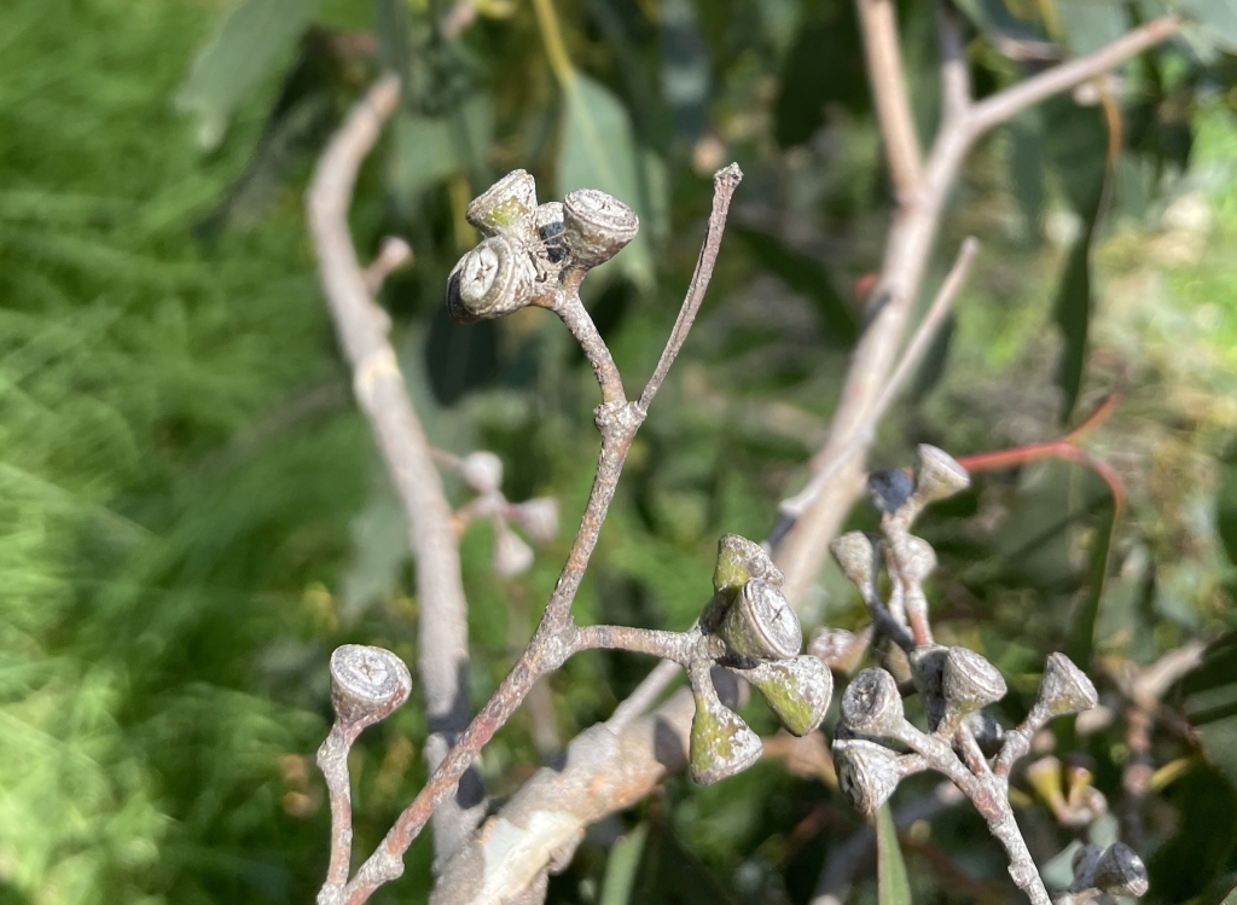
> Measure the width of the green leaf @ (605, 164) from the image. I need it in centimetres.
1.7cm
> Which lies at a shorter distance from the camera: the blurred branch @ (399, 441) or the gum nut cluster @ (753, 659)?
the gum nut cluster
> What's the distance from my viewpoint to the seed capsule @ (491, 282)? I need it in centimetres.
11.5cm
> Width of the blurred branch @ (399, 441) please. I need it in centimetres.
0.6cm
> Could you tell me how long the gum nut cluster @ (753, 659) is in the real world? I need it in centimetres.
1.9cm
